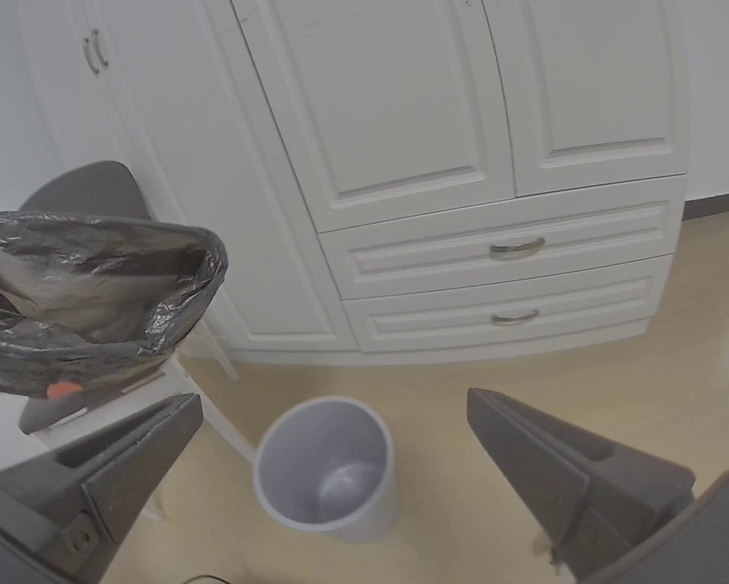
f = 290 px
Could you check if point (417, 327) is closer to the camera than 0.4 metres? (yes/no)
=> No
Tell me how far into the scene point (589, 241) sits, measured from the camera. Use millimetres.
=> 505 millimetres
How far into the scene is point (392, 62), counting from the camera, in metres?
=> 0.374 metres
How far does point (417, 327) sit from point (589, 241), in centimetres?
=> 42.8 centimetres
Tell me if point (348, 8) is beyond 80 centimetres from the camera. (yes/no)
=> No
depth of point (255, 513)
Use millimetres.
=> 555 millimetres
